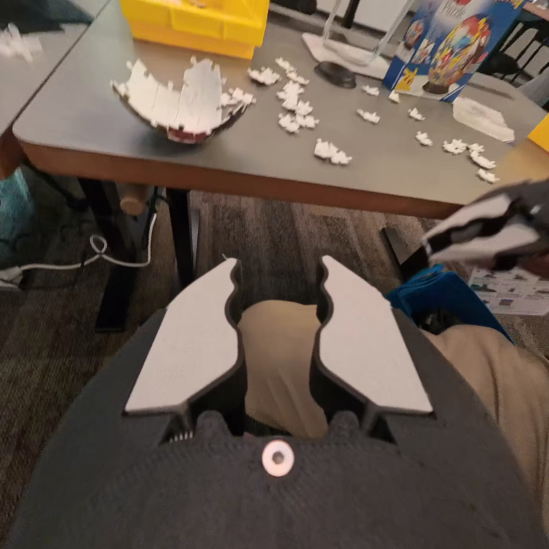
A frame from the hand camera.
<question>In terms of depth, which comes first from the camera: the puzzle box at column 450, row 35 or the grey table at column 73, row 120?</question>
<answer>grey table</answer>
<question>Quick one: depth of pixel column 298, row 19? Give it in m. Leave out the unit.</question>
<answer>0.701</answer>
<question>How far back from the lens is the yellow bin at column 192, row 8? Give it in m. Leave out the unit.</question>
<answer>0.381</answer>
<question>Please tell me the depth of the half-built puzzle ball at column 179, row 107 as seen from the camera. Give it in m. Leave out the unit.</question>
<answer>0.306</answer>
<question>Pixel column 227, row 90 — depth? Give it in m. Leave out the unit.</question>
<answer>0.382</answer>
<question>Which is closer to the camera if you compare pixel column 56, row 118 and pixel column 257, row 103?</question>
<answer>pixel column 56, row 118</answer>
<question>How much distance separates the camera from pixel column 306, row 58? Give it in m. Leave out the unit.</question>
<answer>0.546</answer>
